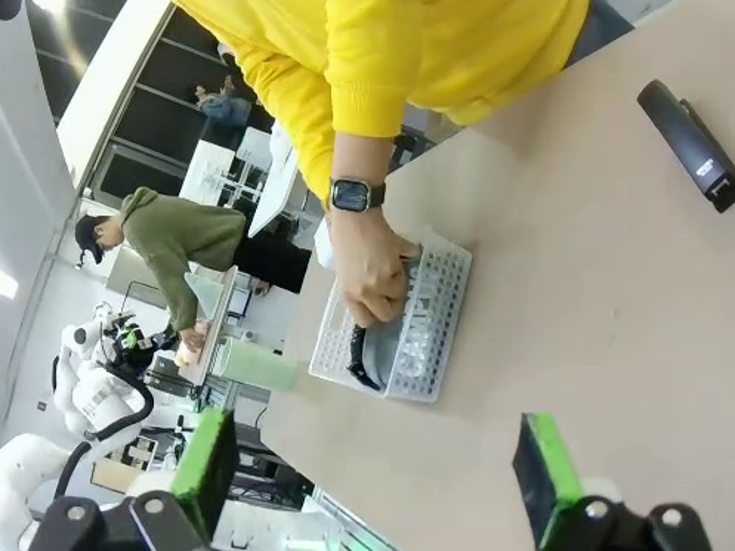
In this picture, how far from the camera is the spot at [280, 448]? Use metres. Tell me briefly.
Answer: The spot at [280, 448] appears at a camera distance of 1.099 metres.
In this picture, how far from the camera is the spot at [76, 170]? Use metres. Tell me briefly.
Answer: The spot at [76, 170] appears at a camera distance of 4.254 metres.
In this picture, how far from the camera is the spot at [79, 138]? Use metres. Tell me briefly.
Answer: The spot at [79, 138] appears at a camera distance of 4.197 metres.
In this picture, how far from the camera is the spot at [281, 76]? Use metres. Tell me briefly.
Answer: The spot at [281, 76] appears at a camera distance of 0.810 metres.
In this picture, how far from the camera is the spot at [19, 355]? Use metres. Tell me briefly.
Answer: The spot at [19, 355] appears at a camera distance of 4.451 metres.
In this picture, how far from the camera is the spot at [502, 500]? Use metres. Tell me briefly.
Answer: The spot at [502, 500] appears at a camera distance of 0.476 metres.
